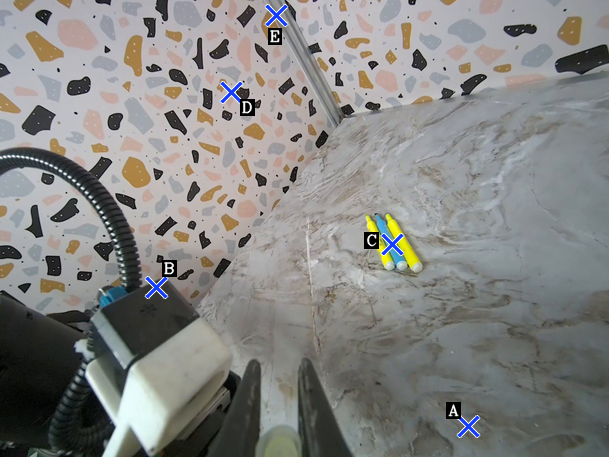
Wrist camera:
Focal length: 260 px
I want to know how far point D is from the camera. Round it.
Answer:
0.66 m
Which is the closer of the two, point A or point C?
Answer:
Point A
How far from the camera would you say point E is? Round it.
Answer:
0.67 m
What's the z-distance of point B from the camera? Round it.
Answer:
0.10 m
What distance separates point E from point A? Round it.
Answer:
0.85 m
